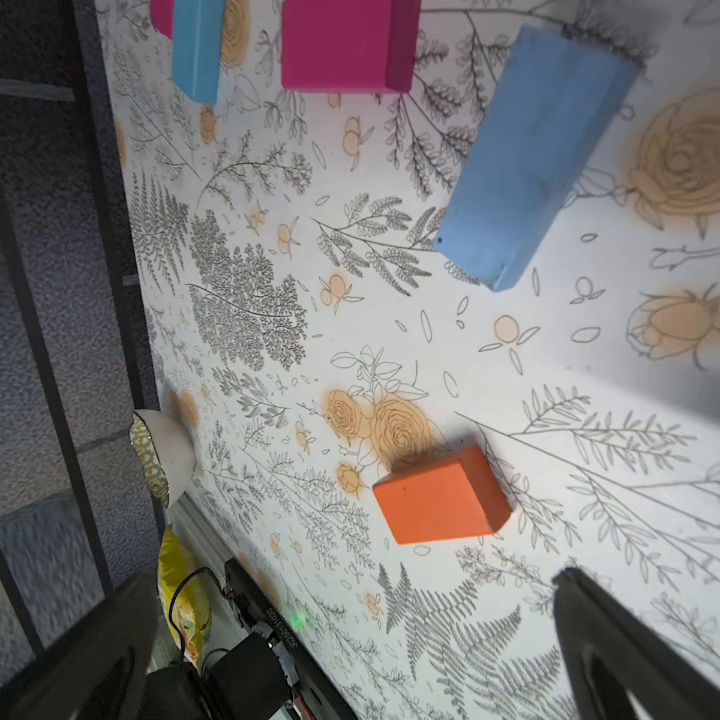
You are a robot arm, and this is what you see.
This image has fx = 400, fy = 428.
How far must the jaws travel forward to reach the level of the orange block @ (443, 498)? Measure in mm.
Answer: Roughly 65 millimetres.
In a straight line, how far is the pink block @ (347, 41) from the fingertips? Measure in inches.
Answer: 6.6 inches in a straight line.
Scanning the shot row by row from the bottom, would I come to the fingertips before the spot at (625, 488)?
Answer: Yes.
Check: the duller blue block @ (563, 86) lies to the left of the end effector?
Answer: No.
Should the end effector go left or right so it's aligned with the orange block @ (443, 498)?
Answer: That's right.
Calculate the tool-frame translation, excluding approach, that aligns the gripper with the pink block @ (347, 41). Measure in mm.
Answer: Move the gripper 3 millimetres left and 120 millimetres up.
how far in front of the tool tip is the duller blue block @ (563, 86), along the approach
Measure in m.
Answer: Something like 0.060 metres.
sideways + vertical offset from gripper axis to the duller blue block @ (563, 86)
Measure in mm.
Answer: Go 53 millimetres right and 101 millimetres up.
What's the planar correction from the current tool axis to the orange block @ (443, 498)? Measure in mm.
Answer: Go 37 millimetres right and 35 millimetres down.
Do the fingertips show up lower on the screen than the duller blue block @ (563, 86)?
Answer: Yes.
